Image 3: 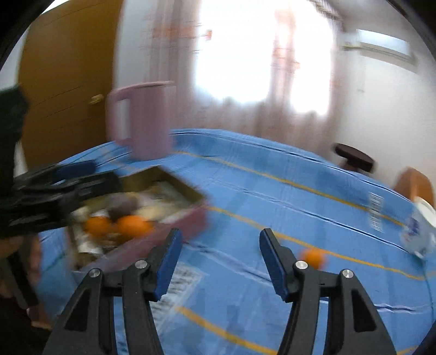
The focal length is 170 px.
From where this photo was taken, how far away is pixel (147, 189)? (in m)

0.305 m

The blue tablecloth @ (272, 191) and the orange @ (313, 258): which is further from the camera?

the blue tablecloth

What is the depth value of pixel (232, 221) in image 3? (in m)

0.250 m

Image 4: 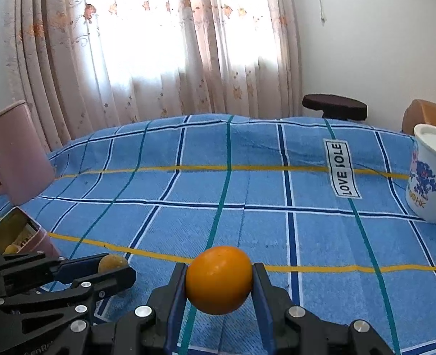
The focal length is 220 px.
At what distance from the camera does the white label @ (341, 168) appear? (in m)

0.263 m

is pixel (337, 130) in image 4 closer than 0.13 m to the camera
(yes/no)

no

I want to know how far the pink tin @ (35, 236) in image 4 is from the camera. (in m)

0.166 m

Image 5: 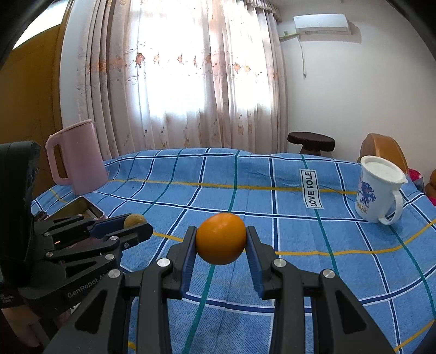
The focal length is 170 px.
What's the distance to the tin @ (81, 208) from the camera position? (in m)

0.276 m

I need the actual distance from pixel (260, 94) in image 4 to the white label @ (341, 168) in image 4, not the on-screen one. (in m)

1.778 m

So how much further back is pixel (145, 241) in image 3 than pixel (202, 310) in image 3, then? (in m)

0.025 m

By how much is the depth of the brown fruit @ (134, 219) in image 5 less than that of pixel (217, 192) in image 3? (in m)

0.159 m

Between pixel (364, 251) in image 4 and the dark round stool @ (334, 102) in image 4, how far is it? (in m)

1.835 m

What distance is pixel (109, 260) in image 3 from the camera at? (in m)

0.129 m

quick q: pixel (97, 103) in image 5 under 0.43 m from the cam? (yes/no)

no

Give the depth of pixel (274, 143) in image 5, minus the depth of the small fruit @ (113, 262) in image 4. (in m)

1.955 m

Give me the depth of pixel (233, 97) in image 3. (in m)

1.129 m

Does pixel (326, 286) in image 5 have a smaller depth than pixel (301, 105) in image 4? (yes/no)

yes

